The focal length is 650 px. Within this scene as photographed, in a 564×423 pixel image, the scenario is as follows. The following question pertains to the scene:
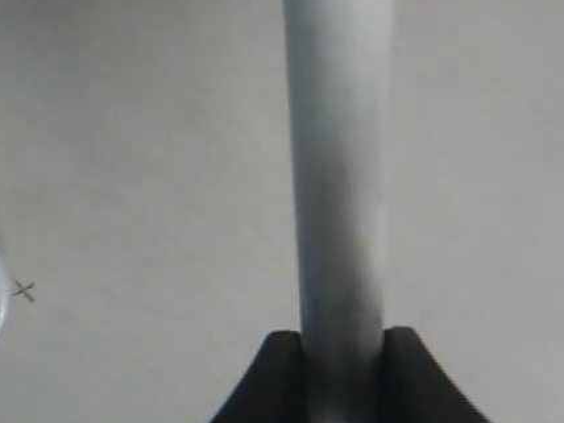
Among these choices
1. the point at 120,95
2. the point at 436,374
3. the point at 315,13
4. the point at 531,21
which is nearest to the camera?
the point at 315,13

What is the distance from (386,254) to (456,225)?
25mm

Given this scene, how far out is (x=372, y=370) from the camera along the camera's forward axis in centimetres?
10.5

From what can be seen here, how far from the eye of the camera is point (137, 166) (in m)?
0.220

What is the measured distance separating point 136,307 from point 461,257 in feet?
0.369

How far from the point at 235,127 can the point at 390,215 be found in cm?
5.9

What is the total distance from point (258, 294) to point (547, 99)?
0.114 meters

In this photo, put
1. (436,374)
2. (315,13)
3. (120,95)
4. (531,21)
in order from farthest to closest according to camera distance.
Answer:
(120,95) > (531,21) > (436,374) > (315,13)

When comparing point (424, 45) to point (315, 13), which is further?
point (424, 45)

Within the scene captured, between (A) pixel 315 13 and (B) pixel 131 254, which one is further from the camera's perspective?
(B) pixel 131 254

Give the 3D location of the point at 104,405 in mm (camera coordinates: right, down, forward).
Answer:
(-62, 69, 238)

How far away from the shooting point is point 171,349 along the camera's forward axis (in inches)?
9.11

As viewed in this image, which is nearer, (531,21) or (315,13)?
(315,13)

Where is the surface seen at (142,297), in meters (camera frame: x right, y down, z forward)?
(-0.048, 0.029, 0.229)

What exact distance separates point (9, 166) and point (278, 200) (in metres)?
0.091

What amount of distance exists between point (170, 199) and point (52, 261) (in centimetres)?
4.7

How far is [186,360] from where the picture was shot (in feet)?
0.759

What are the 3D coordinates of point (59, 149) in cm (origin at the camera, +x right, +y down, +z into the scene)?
(-7.3, -2.1, 22.2)

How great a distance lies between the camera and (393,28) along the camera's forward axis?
0.656 feet

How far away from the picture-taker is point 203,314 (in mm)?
227

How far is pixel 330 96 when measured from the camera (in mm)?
81

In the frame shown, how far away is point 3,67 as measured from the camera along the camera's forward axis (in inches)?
8.63

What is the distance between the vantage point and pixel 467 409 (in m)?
0.087
